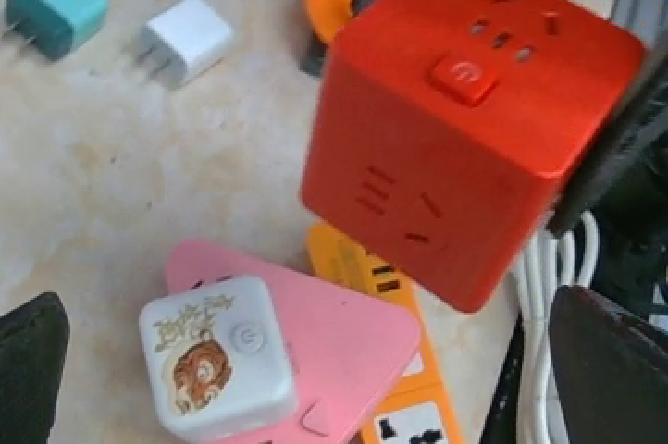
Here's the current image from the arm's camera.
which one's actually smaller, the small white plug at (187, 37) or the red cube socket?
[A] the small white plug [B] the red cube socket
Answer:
A
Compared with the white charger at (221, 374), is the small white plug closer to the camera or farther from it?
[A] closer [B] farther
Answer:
B
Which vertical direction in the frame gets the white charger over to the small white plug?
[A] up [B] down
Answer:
A
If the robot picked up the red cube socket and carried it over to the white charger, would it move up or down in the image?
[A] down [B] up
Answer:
A
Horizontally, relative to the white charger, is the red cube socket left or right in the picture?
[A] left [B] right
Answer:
B
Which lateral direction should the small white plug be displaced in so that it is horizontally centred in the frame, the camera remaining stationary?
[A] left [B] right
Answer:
B
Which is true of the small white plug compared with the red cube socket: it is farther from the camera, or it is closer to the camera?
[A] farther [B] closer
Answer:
A
